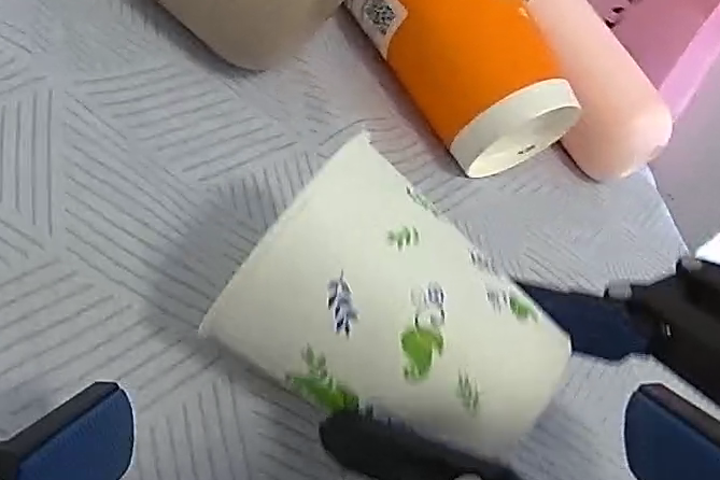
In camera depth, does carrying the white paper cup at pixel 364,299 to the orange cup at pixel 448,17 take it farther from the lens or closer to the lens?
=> farther
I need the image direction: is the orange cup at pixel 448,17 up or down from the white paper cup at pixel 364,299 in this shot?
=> up
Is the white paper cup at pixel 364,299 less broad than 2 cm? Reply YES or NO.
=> NO
